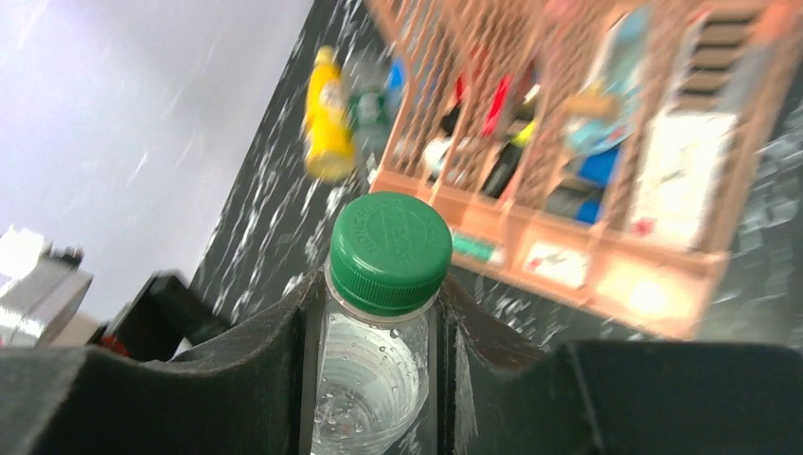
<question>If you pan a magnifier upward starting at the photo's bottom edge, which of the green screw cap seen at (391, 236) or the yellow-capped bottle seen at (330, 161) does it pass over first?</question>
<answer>The green screw cap</answer>
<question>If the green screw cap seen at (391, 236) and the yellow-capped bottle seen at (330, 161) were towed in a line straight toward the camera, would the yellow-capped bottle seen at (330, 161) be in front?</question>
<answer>No</answer>
